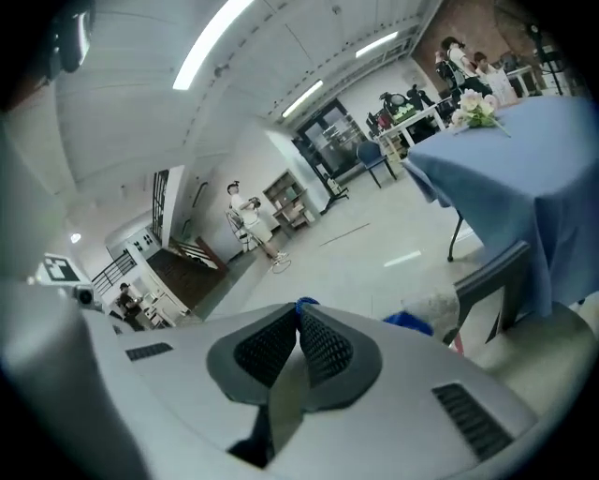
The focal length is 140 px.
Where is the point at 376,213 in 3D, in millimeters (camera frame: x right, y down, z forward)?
(963, -290, 1626)

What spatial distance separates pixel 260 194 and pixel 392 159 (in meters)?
3.610

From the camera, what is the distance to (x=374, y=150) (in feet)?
7.130

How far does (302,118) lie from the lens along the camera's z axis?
12.677 ft

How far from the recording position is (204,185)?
11.078 feet

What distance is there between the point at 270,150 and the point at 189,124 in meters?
1.708

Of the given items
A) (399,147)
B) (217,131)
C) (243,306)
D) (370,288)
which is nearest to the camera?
(370,288)

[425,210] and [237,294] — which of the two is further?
[237,294]

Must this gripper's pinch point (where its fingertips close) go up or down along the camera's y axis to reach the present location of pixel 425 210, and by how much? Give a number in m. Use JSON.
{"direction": "up", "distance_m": 0.291}

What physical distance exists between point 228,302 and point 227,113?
11.187 ft

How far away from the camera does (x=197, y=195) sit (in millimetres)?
3623

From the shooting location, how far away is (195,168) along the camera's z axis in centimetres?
289.5

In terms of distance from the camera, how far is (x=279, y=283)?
1.850 m

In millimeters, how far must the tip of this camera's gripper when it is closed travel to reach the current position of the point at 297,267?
1823

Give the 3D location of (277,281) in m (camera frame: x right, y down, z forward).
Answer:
(-0.305, 0.633, 1.929)

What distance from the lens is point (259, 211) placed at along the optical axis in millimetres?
3872

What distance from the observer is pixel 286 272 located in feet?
6.496

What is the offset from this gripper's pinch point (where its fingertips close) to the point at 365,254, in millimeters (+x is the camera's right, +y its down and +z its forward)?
(594, 105, 1079)

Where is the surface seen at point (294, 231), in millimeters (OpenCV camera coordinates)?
(-128, -145, 3685)

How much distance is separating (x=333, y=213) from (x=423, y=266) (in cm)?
223.9

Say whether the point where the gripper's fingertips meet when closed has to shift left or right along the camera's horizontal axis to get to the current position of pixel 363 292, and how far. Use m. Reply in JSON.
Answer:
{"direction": "right", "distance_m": 0.442}

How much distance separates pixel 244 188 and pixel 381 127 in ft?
11.481

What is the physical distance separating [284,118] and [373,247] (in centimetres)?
435.6

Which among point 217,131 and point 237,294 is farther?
point 217,131

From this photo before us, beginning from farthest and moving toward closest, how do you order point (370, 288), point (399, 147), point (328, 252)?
point (399, 147)
point (328, 252)
point (370, 288)

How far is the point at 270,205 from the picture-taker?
11.925 feet

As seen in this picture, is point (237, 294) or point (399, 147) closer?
point (237, 294)
